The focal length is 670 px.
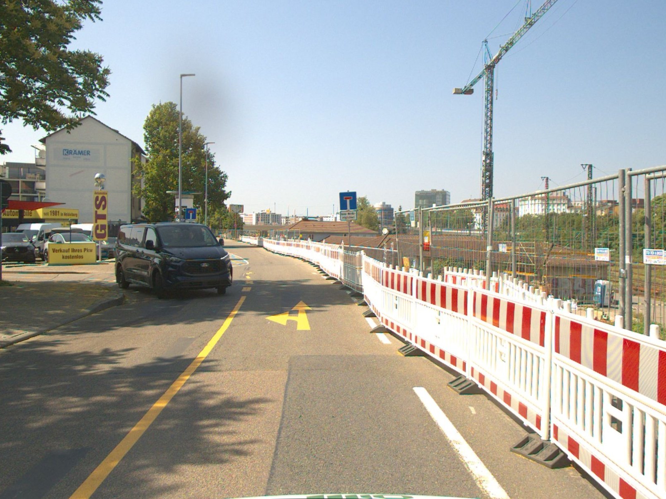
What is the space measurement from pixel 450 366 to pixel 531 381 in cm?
283

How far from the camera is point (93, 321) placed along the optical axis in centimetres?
1347

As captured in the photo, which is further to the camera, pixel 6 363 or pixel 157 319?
pixel 157 319

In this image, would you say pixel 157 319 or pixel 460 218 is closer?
pixel 460 218

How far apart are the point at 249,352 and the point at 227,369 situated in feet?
3.22

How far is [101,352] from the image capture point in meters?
9.48

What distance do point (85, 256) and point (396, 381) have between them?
3139cm

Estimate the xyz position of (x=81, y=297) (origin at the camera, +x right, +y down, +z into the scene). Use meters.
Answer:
(-6.17, 1.12, 16.41)

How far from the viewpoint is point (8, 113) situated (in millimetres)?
18434

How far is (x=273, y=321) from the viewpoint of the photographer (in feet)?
41.8

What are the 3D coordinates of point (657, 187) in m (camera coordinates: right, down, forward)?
(2.19, -0.40, 4.55)

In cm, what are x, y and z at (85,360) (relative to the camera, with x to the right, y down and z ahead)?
(-332, 143, 900)

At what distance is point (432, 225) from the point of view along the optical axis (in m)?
11.3

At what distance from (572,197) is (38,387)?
5.76m

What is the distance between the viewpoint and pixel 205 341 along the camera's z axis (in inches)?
412

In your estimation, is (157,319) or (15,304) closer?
(157,319)

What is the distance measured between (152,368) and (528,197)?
4.80 metres

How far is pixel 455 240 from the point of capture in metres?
10.0

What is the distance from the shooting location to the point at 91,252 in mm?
35623

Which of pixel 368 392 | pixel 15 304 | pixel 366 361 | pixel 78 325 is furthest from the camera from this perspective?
pixel 15 304

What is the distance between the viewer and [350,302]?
16.0 metres

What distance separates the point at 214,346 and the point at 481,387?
182 inches

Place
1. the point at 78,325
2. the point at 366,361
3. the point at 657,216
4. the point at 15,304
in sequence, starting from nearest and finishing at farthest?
the point at 657,216 → the point at 366,361 → the point at 78,325 → the point at 15,304
